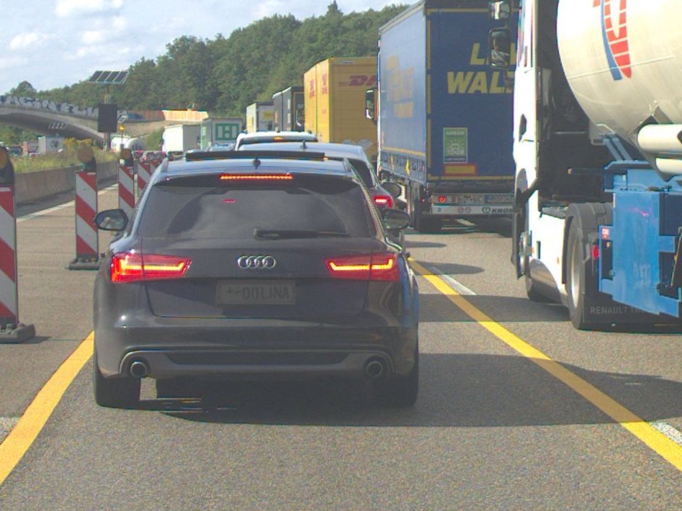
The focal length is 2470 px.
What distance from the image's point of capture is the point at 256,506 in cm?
1042

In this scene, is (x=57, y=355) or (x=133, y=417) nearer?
(x=133, y=417)

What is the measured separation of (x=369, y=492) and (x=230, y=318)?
106 inches

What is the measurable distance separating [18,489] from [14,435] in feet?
6.77

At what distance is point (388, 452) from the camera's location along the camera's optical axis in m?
12.5

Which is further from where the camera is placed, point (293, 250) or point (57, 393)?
point (57, 393)

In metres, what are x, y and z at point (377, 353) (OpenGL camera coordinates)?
(0.20, -0.52, -13.27)

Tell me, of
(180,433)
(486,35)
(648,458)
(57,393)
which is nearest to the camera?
(648,458)

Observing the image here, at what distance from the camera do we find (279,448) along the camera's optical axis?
1244 centimetres

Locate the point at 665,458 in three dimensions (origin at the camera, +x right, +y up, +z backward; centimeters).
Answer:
(158, -98, -1209)

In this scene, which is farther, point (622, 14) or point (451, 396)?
point (622, 14)

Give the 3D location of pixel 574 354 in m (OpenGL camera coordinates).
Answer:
(1.71, -0.72, -18.19)

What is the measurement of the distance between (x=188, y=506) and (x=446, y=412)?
3814 millimetres

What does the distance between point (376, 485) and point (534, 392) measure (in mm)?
4422

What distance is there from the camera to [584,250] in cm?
2126

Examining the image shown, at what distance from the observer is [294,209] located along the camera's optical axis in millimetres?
13533

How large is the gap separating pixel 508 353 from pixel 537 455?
6114mm

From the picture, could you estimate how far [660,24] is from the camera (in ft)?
54.9

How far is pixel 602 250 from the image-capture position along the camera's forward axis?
20.5 meters

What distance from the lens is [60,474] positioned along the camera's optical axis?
37.6ft

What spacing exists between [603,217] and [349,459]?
26.9 feet

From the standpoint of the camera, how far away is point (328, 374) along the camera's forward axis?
522 inches

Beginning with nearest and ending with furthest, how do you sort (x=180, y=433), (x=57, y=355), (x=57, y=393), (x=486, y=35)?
(x=180, y=433)
(x=57, y=393)
(x=57, y=355)
(x=486, y=35)
